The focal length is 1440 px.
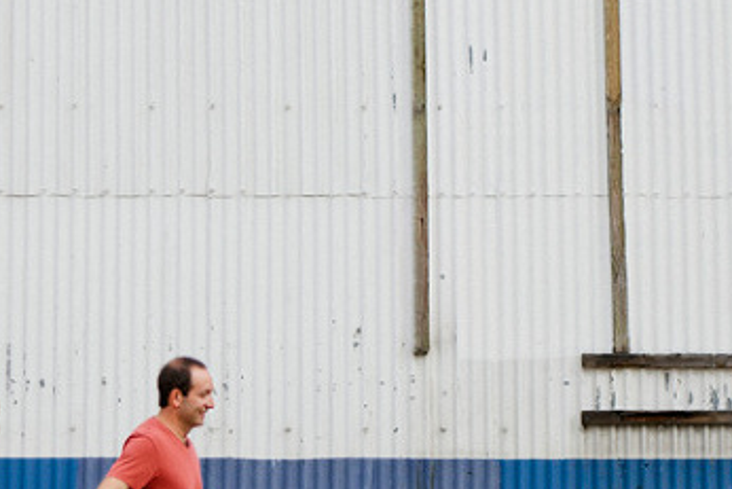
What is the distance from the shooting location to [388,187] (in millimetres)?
8510

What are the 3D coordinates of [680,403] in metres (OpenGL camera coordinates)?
(1.81, -0.91, -8.50)

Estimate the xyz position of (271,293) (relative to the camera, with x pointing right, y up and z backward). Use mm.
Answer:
(-553, -283, -8470)

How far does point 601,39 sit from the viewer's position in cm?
861

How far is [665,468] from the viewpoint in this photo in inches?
335

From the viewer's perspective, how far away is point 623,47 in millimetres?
8606

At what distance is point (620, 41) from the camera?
8595 mm

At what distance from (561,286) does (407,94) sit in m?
1.45

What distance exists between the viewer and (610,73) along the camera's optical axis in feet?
28.0

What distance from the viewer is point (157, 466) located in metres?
6.28

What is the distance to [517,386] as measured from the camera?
8498mm

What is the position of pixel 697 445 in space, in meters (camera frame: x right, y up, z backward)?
(1.91, -1.15, -8.52)

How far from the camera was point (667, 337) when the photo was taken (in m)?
8.52
